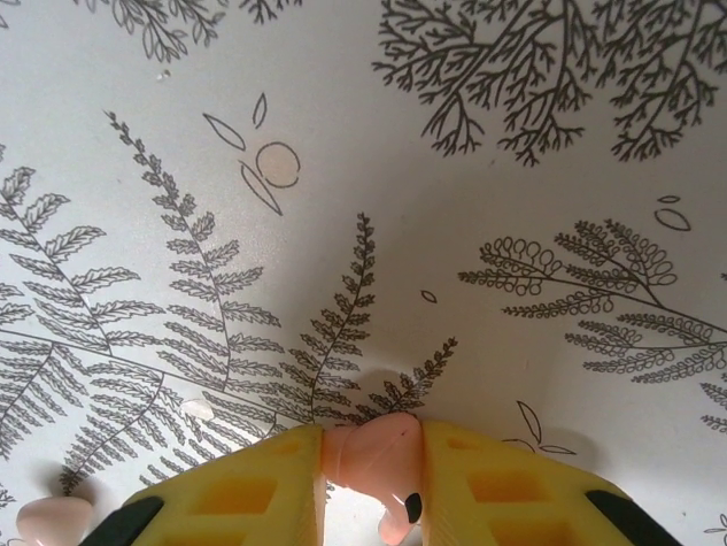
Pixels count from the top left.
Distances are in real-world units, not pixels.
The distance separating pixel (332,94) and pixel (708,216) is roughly 60 millimetres.
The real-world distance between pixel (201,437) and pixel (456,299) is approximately 66 millimetres.
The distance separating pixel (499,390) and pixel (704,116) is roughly 55 millimetres.
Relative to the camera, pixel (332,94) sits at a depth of 66 millimetres.
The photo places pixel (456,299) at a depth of 78 millimetres.
